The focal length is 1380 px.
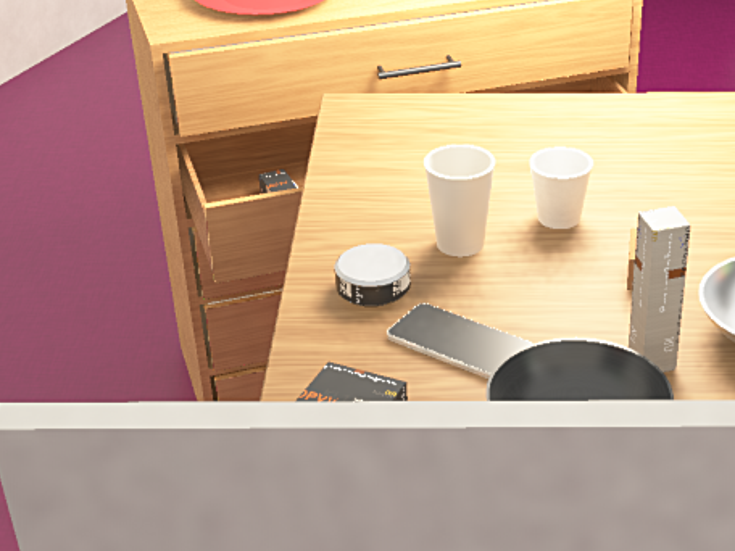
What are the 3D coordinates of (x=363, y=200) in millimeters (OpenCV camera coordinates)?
(-5, -94, 1751)

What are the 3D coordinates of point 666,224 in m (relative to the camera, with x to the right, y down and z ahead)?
(0.291, -0.050, 1.333)

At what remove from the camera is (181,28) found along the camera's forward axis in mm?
2115

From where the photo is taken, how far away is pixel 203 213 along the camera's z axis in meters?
2.05

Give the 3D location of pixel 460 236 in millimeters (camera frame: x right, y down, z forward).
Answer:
(108, -46, 1612)

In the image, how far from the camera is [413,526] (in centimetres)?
69.5

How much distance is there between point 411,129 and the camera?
1.91m

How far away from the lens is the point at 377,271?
5.083 feet

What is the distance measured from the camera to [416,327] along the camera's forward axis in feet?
4.93

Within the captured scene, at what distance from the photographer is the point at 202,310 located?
7.883ft

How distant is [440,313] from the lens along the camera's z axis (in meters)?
1.52

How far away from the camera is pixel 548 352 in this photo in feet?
4.57
